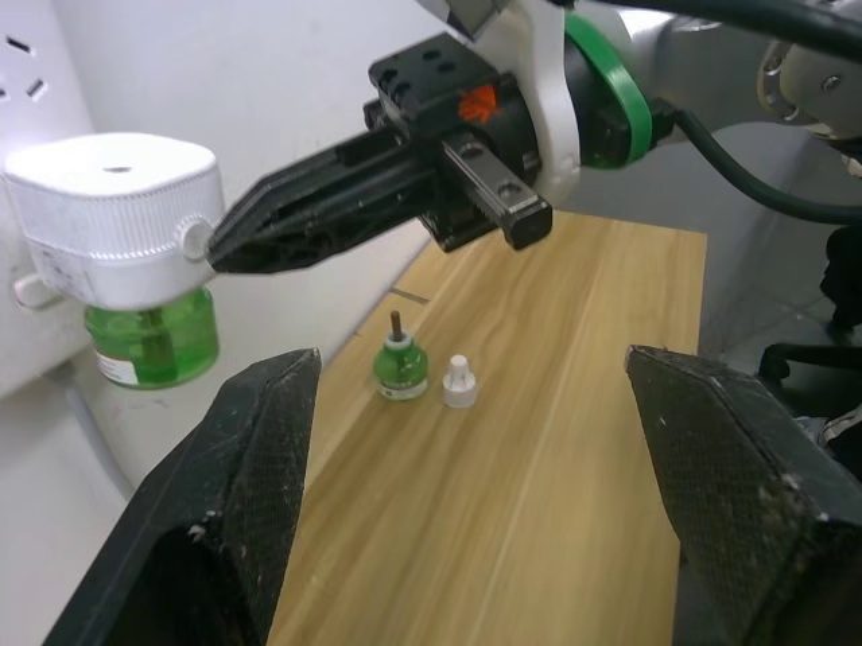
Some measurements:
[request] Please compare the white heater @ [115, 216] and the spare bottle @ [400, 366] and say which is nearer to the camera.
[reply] the white heater
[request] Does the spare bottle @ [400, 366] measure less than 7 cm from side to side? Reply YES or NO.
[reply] YES
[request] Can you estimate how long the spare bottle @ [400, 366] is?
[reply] 6.8 cm
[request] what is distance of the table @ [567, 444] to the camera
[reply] 38.7 cm
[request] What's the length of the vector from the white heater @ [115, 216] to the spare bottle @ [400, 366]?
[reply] 29.5 cm
